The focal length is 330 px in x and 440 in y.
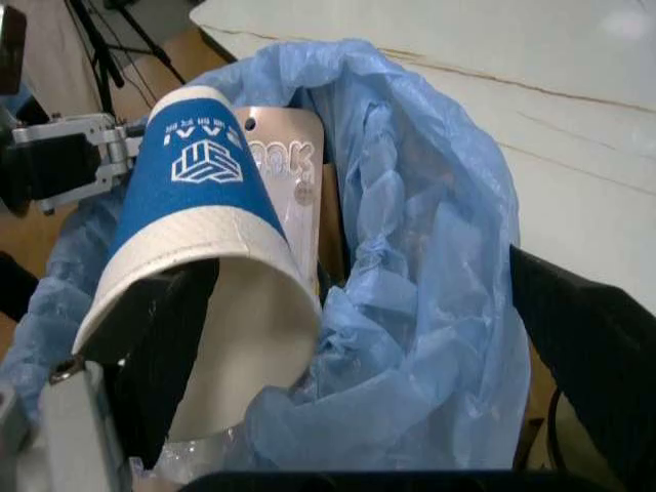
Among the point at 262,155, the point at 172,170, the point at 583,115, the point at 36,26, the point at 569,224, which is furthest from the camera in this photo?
the point at 36,26

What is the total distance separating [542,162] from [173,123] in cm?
38.1

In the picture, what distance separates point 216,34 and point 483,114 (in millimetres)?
543

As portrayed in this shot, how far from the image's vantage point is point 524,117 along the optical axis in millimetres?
407

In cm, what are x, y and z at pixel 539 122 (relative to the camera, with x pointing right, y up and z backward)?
(25.7, 11.2, -39.8)

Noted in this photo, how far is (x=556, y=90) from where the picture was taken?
418mm

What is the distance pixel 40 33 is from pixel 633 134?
4.574 feet

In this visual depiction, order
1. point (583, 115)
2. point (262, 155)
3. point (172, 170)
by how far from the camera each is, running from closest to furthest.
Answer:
1. point (172, 170)
2. point (262, 155)
3. point (583, 115)

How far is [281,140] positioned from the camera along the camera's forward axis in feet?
0.753

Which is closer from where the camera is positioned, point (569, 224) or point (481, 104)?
point (569, 224)

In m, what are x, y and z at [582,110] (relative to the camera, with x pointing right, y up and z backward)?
(0.307, 0.122, -0.395)

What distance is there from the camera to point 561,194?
345 mm

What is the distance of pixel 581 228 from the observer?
0.322m

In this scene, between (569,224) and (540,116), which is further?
(540,116)

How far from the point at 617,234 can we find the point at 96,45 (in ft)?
5.190

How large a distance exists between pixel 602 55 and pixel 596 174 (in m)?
0.173

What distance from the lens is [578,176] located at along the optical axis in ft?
1.150

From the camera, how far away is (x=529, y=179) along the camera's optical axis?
1.183 feet

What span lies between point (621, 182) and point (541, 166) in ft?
0.235

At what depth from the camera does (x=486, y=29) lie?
0.510 meters

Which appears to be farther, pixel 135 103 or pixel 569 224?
pixel 135 103

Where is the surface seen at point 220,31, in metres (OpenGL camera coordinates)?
(-0.222, 0.338, -0.692)

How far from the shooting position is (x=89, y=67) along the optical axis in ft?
3.677
